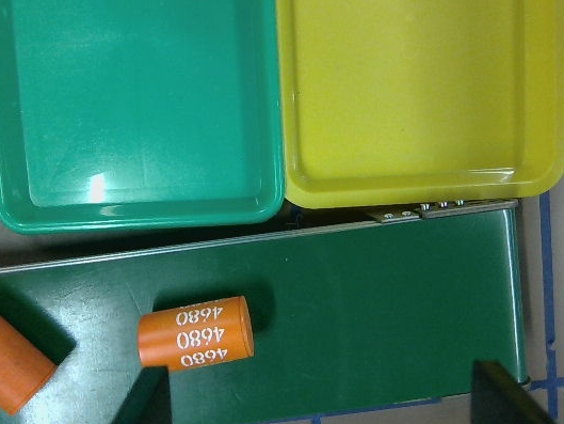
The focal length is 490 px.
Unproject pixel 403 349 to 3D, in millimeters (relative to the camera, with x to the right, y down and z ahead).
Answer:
(102, 115, 416)

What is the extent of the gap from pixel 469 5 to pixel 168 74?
0.282 m

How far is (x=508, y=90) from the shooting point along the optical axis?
455 mm

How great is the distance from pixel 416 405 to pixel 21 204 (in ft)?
1.360

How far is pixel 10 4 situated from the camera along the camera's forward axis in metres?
0.424

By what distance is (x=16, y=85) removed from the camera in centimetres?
43.3

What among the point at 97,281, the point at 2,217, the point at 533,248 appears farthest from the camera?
the point at 533,248

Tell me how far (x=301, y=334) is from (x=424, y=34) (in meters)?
0.290

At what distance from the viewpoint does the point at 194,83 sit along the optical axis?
1.444 ft

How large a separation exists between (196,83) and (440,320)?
0.968 feet

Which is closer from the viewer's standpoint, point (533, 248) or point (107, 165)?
point (107, 165)

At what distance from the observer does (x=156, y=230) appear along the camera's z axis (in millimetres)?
457

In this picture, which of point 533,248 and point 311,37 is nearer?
point 311,37

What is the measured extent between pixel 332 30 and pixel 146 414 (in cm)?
39.0

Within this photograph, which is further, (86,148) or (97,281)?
(86,148)

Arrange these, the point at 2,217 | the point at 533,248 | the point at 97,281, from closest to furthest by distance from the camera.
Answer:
the point at 97,281 → the point at 2,217 → the point at 533,248

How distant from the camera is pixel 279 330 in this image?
16.23 inches

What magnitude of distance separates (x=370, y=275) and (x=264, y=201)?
0.363ft

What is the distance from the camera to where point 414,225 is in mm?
404

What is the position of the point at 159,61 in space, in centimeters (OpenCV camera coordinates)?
(-11.0, -13.5, 43.7)

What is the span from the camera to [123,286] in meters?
0.404

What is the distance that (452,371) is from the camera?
0.420 meters

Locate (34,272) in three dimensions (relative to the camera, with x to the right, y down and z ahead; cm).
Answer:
(-19.9, 4.9, 39.9)
